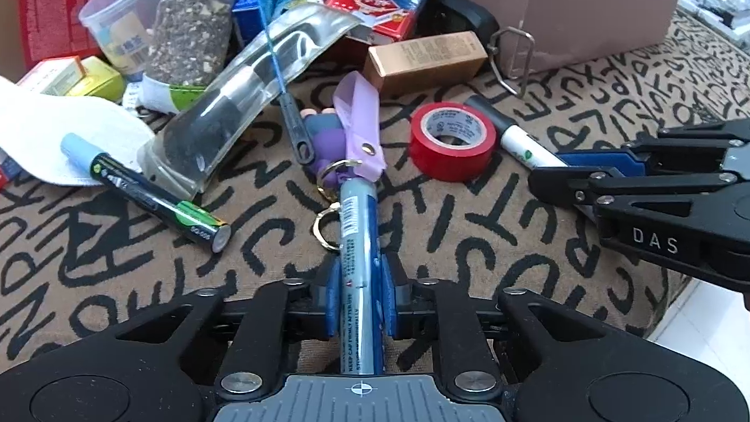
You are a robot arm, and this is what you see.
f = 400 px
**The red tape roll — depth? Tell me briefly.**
20.1 centimetres.

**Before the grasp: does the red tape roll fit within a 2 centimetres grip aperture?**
no

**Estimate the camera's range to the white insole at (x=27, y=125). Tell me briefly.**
The white insole at (x=27, y=125) sits about 21.3 centimetres away.

